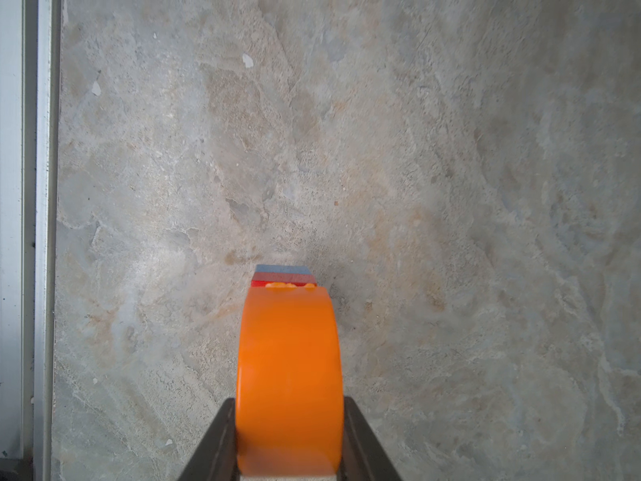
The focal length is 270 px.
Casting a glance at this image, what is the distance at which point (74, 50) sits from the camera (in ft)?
0.59

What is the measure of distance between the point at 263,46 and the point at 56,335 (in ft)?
0.89

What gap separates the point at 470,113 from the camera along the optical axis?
0.805 ft

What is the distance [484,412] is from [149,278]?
0.33 meters

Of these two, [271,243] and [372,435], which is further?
[271,243]

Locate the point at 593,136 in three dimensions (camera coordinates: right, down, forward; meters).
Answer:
(0.230, -0.082, 0.268)

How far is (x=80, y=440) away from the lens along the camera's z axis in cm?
20.5

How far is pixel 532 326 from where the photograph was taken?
276 millimetres

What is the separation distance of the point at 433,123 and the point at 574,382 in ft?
0.90

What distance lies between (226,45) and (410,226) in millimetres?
198

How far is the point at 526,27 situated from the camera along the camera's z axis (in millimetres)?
247

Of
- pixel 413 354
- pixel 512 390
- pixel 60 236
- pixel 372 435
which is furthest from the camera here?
pixel 512 390

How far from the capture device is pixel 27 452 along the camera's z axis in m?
0.20

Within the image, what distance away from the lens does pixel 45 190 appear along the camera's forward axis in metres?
0.18

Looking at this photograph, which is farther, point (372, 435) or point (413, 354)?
point (413, 354)

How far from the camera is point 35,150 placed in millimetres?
180

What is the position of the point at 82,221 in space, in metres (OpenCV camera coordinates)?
(-0.188, -0.014, 0.191)
